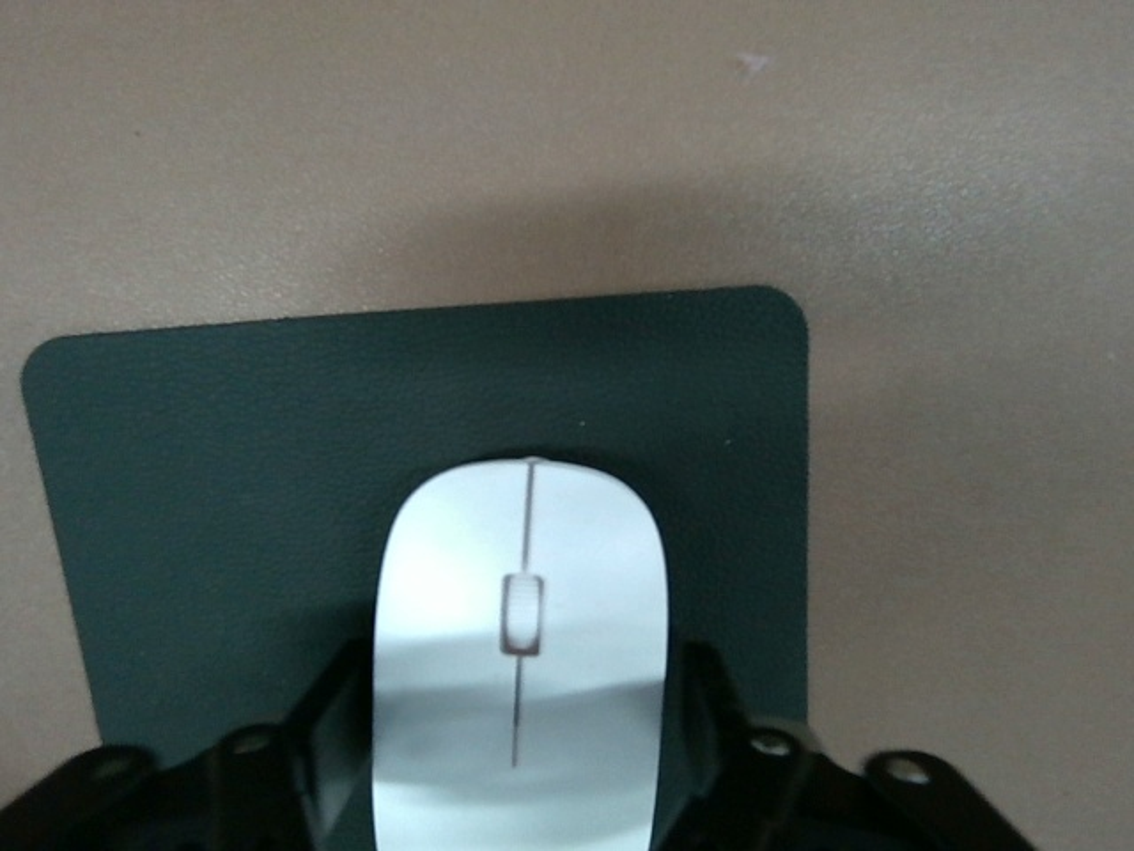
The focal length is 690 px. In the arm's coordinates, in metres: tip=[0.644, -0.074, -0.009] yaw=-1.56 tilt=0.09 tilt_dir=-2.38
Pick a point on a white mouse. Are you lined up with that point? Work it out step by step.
White mouse: at (521, 605)
Going straight down, the gripper lands at: (529, 692)
Offset right in the picture ≈ 0.000 m
Offset up in the picture ≈ 0.033 m
Picture right, in the arm's axes = (cos(yaw), sin(yaw)) = (cos(-1.56), sin(-1.56)) = (0.011, -1.000)
Picture up, in the arm's axes = (-sin(yaw), cos(yaw)) = (1.000, 0.011)
Move = offset right × picture right + offset up × picture up = 0.000 × (0.011, -1.000) + 0.033 × (1.000, 0.011) = (0.033, 0.000) m
Target = tip + move = (0.644, -0.074) + (0.033, 0.000) = (0.677, -0.074) m
Distance to move = √(0.033² + 0.000²) = 0.033 m
Lined up (within 0.02 m)? 0.033 ≥ 0.02, so no
